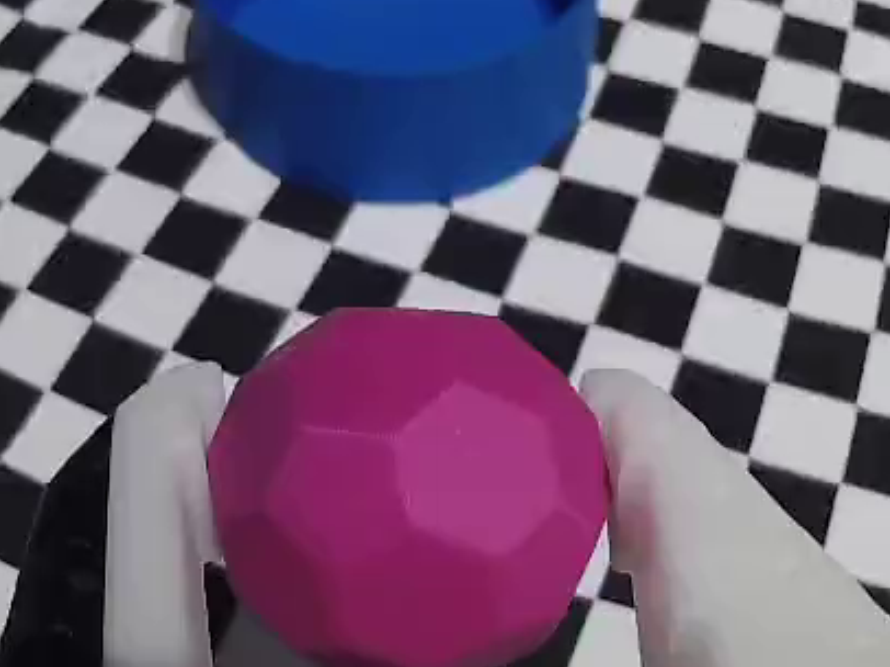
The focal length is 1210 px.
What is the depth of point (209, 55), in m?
0.279
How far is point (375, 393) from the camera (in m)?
0.101
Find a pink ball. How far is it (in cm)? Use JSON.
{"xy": [411, 475], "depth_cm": 9.6}
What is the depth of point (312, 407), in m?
0.101
